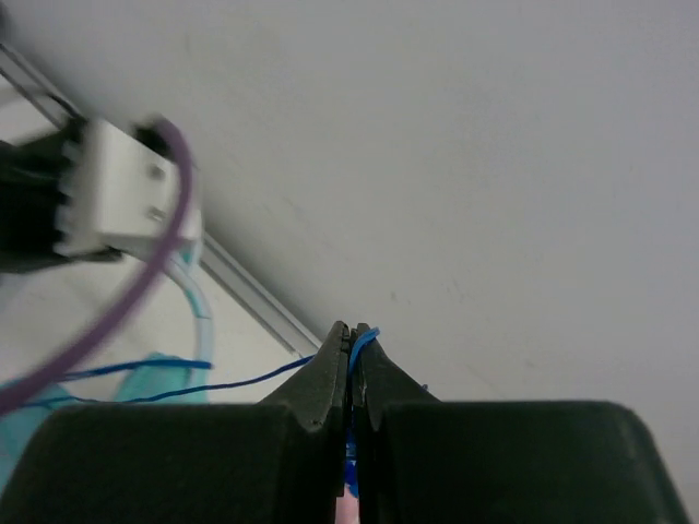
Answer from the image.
How far away does pixel (631, 79) sit from the point where this was shot? about 32 centimetres
closer to camera: pixel (411, 42) or pixel (126, 219)? pixel (126, 219)
closer to camera: pixel (366, 39) or pixel (496, 500)? pixel (496, 500)
Looking at this photo, what's the depth of pixel (340, 153)? about 48 centimetres
Depth of pixel (186, 61) from the viewer? about 52 centimetres
